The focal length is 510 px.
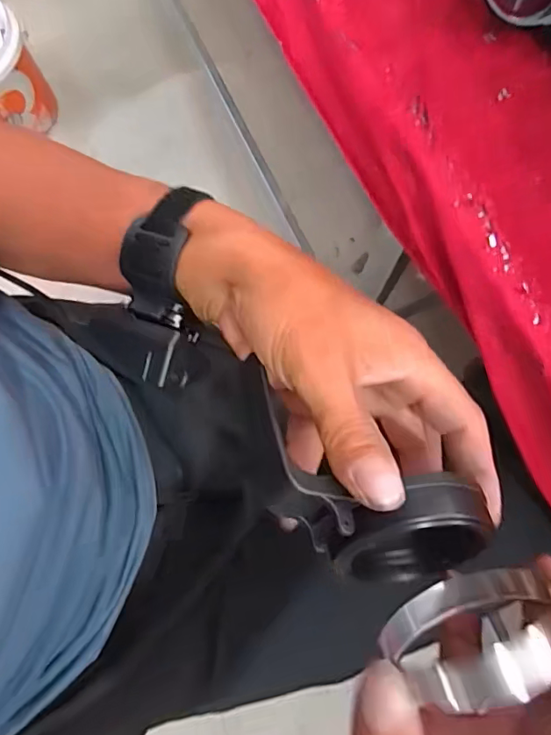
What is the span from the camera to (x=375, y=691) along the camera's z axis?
0.198m

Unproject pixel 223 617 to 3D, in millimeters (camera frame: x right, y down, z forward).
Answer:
(-37, 170, 377)

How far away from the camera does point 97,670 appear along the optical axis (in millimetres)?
374

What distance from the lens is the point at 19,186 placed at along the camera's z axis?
263 millimetres

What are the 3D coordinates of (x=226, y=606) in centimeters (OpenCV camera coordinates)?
(-3.4, 16.2, 37.7)

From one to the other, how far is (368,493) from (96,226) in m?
0.194

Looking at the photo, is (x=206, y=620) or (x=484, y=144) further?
(x=206, y=620)

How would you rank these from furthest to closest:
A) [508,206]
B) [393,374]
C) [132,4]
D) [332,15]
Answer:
[132,4], [332,15], [508,206], [393,374]

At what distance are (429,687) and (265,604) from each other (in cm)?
20.3

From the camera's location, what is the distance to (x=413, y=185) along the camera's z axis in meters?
0.353

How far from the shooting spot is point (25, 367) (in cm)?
32.0

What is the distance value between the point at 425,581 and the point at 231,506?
0.181m

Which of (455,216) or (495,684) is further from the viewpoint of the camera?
(455,216)

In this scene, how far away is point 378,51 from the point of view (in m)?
0.352

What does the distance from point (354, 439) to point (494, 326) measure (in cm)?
17.7

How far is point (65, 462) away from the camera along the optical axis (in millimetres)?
314

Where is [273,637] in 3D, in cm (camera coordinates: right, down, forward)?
(-0.2, 18.3, 37.9)

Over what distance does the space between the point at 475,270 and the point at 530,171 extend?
8.2 centimetres

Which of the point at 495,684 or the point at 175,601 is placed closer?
the point at 495,684

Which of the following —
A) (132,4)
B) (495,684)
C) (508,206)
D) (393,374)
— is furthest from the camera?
(132,4)

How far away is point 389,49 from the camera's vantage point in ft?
1.155

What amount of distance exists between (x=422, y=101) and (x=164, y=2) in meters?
1.323

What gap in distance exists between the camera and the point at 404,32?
35.6 cm
